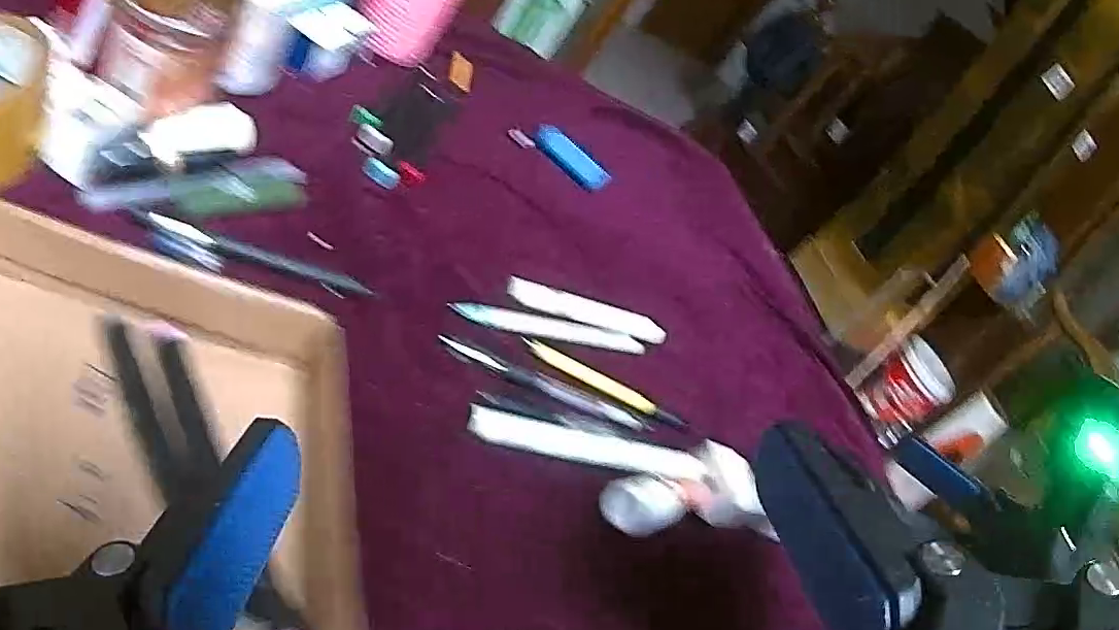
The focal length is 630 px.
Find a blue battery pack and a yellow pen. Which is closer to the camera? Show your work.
Blue battery pack: at (570, 157), depth ≈ 61.1 cm
Yellow pen: at (552, 357), depth ≈ 40.0 cm
Depths: 40.0 < 61.1
Closer to the camera: yellow pen
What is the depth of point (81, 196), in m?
0.28
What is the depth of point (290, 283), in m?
0.33
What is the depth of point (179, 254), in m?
0.29
